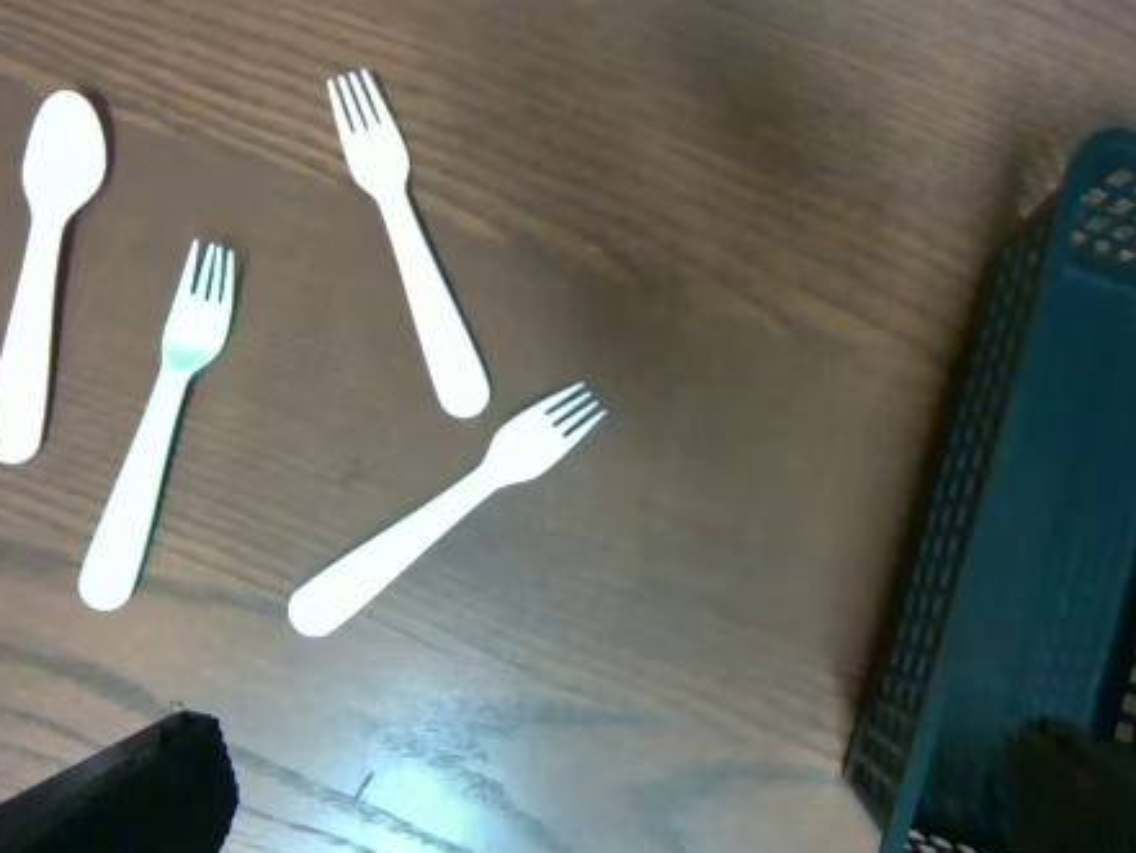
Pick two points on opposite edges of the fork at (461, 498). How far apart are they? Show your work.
True size ≈ 16.2 cm
Edge pixels: (297, 630), (591, 395)
Apparent size = √((591 - 297)² + (630 - 395)²) = 376 px
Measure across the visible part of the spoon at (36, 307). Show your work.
True size ≈ 16.5 cm
Edge pixels: (5, 462), (79, 93)
Apparent size = √((79 - 5)² + (462 - 93)²) = 376 px
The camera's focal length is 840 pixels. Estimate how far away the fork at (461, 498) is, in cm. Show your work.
Depth = focal length × true size / apparent size = 840 × 16.2 / 376 = 36.2 cm
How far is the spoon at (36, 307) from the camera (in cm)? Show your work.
Depth = focal length × true size / apparent size = 840 × 16.5 / 376 = 36.9 cm
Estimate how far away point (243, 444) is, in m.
0.361
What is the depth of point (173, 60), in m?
0.373
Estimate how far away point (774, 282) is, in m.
0.383
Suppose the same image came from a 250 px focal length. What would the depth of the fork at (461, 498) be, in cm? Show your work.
Depth = focal length × true size / apparent size = 250 × 16.2 / 376 = 10.8 cm
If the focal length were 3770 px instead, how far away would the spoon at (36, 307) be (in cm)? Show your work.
Depth = focal length × true size / apparent size = 3770 × 16.5 / 376 = 165.4 cm
